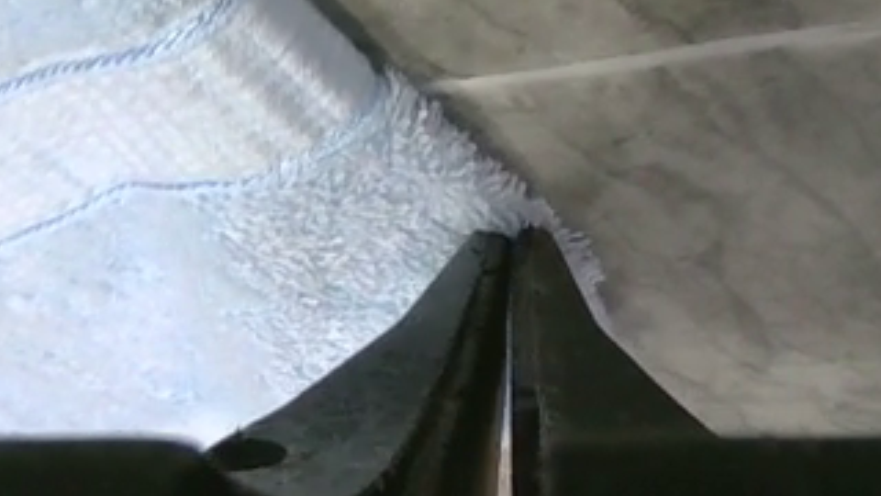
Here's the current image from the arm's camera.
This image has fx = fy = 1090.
Q1. L/R offset to the towel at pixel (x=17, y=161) from the tips?
(1) right 0.069 meters
(2) left 0.069 meters
A1. 2

Q2. Robot, how far forward along the gripper's axis is the towel from your fingertips? Use meters.
A2. 0.009 meters.

